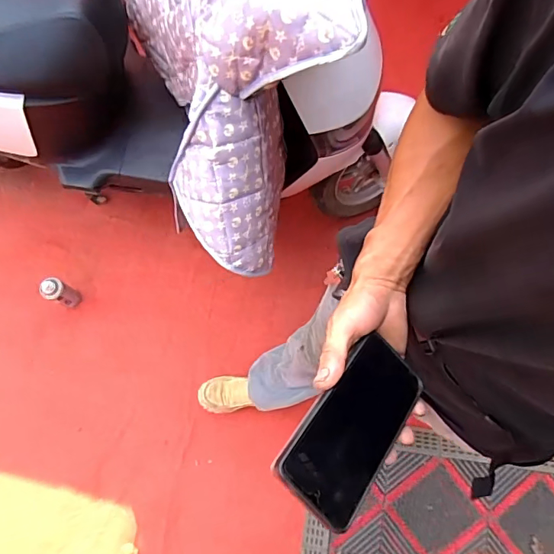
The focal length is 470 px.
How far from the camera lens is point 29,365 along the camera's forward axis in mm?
1495

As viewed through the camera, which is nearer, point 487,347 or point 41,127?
point 487,347

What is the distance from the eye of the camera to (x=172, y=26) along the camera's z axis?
2.464 feet

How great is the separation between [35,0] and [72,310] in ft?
2.988

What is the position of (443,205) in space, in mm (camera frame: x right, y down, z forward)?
(169, -72, 473)

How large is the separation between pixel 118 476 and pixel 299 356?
0.804 meters

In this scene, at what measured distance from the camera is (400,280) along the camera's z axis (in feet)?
1.574

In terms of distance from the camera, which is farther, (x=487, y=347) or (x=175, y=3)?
(x=175, y=3)

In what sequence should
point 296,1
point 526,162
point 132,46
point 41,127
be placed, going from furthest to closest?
point 132,46 → point 41,127 → point 296,1 → point 526,162

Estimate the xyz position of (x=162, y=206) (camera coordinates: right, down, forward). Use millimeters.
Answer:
(-405, -250, 1657)

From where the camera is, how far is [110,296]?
1.549 meters

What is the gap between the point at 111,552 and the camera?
1371mm

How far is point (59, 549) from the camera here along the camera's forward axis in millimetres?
1369

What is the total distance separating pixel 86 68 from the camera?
1038 mm

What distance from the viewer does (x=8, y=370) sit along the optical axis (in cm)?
149.2

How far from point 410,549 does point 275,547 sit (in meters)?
0.413

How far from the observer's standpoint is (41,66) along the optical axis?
1004 millimetres

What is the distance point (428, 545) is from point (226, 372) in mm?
815

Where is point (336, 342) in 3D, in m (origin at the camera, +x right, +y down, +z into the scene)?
(0.054, 0.059, 0.424)

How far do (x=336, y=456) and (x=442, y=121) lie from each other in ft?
1.048

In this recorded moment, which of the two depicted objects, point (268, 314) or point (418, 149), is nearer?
point (418, 149)

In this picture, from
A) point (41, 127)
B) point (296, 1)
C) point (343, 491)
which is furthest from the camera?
point (41, 127)

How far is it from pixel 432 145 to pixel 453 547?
143.0 cm
